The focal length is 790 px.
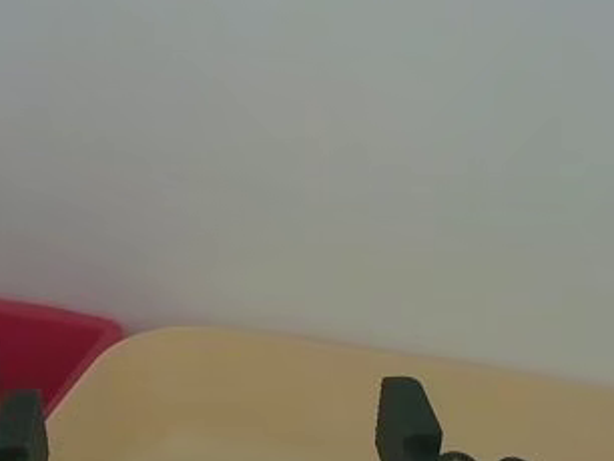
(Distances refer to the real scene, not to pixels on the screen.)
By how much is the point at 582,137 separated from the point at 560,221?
0.134 ft

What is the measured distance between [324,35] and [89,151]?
5.69 inches

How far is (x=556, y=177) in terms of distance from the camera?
37.6 centimetres

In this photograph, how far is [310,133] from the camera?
1.288 feet

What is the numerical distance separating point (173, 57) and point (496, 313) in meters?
0.20

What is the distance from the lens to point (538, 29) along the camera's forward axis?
1.149 feet

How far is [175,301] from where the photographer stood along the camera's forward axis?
17.83 inches

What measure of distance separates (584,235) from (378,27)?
0.14m

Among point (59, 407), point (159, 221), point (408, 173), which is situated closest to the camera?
point (59, 407)

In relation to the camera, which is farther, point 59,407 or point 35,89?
point 35,89

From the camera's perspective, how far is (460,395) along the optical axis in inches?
16.55

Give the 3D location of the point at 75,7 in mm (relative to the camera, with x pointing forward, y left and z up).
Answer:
(391, 117, 114)

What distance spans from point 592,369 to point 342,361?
0.399ft

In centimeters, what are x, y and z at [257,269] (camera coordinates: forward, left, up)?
(43.2, 2.8, -2.1)

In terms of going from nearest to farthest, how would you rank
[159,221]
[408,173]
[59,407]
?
[59,407], [408,173], [159,221]

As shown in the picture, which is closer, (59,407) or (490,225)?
(59,407)

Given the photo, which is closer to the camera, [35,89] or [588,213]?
[588,213]

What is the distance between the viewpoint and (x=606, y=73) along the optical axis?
35.2cm

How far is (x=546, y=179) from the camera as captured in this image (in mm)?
377

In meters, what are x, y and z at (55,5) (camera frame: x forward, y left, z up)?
(0.392, 0.128, 0.116)

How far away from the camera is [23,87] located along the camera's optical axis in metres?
0.42

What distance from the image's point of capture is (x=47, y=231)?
1.486 ft

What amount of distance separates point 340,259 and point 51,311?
17.6 centimetres
